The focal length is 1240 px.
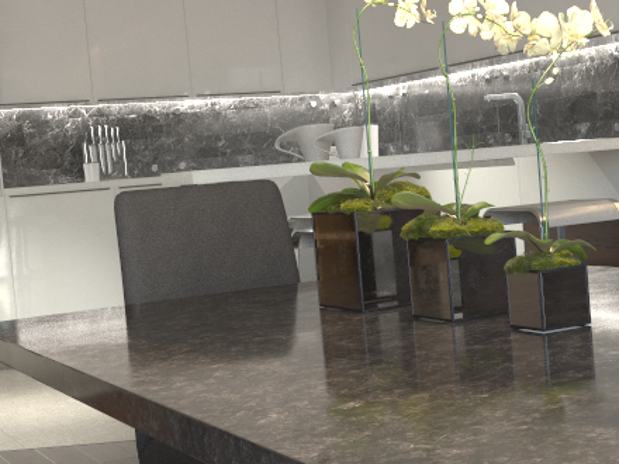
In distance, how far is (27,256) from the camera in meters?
6.98

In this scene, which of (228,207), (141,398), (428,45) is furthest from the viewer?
(428,45)

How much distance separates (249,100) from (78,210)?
1.59 metres

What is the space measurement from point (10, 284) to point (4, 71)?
48.4 inches

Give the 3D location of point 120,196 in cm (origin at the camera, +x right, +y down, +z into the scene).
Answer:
(-39, -7, 258)

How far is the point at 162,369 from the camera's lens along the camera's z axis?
1.47 meters

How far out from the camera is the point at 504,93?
6.87 metres

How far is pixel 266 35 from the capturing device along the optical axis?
309 inches

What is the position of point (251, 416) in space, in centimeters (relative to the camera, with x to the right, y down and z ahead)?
(-5, 17, 114)

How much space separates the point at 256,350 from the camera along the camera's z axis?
1.55m

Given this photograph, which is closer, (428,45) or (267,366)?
(267,366)

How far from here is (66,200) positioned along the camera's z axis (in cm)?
707

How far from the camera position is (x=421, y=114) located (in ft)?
25.3

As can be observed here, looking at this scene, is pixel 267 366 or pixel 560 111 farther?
pixel 560 111

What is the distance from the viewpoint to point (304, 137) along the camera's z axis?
4397mm

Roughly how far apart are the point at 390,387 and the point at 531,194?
4467 millimetres

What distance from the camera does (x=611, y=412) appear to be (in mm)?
1011

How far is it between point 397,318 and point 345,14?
623 cm

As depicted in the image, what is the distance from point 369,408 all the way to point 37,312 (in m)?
6.10

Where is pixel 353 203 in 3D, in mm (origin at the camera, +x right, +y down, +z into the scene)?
(67, -43, 1842)

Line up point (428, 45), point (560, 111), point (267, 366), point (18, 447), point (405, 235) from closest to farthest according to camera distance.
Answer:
point (267, 366)
point (405, 235)
point (18, 447)
point (560, 111)
point (428, 45)

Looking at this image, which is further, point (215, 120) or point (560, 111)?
point (215, 120)

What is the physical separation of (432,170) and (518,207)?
7.85 ft
